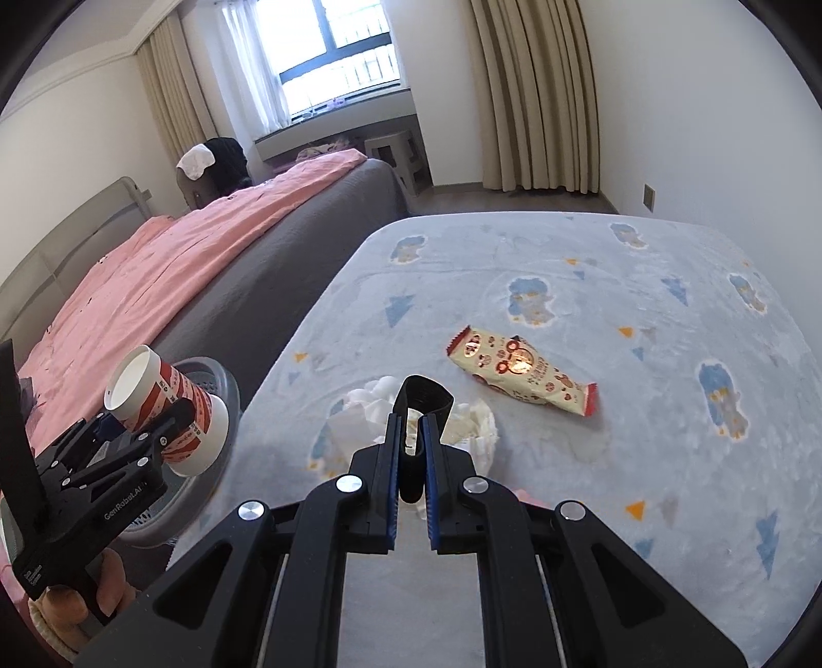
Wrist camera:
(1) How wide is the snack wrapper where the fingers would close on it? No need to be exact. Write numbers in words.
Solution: four centimetres
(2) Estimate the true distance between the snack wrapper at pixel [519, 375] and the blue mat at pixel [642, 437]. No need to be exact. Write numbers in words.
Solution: eleven centimetres
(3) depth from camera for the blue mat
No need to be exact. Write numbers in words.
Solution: eighteen centimetres
